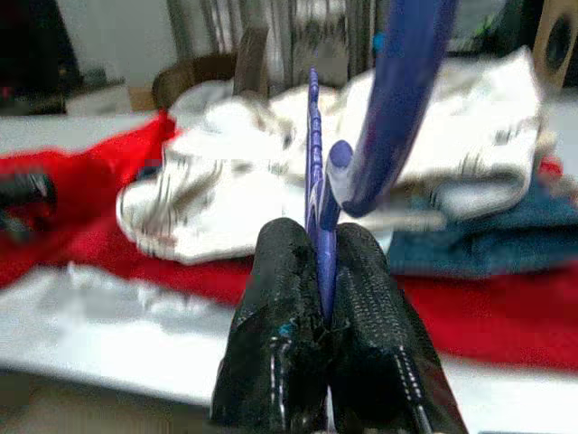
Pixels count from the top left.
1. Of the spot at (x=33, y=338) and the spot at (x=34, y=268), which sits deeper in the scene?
the spot at (x=34, y=268)
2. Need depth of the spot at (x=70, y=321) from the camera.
273 millimeters
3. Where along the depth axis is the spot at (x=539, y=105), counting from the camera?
265 millimeters
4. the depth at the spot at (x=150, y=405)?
221 millimeters
